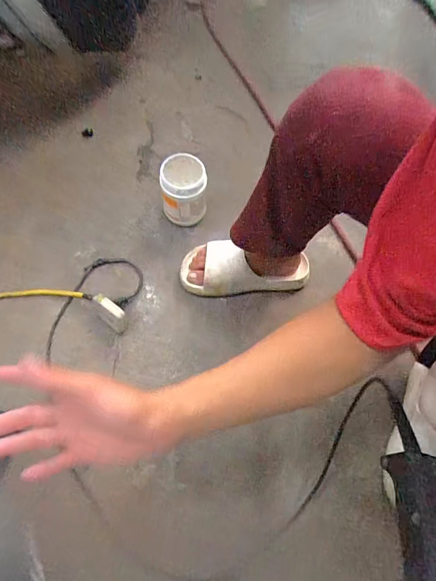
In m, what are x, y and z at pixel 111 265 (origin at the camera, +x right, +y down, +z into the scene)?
(-0.229, -0.053, 0.779)

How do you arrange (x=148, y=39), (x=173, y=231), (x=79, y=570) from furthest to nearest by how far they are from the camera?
(x=148, y=39)
(x=173, y=231)
(x=79, y=570)

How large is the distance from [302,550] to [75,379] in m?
0.52

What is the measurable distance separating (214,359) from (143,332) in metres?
0.15

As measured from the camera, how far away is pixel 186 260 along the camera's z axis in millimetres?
756

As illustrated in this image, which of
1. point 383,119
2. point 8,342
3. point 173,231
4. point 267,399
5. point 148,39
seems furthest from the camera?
point 148,39

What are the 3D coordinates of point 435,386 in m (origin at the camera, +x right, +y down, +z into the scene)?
(0.374, 0.165, 0.624)

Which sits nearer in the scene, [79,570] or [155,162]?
[79,570]

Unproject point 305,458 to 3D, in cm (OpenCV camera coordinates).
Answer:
(15.5, 29.8, 64.2)

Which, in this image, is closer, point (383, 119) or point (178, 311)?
point (383, 119)

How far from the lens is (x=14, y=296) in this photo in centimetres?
75.6

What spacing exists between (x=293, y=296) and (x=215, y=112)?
507 mm

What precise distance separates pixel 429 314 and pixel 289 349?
12.1 cm

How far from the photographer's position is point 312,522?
23.71 inches

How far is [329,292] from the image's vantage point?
2.469ft

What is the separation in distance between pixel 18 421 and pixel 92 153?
0.77m

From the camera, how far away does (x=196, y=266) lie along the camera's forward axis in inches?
29.41

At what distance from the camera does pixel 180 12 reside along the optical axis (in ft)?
3.13

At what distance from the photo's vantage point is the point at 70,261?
0.82m

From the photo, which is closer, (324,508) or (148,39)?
(324,508)

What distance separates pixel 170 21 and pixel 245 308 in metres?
0.83

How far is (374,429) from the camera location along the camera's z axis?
2.098 feet

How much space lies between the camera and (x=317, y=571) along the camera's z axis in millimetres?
569
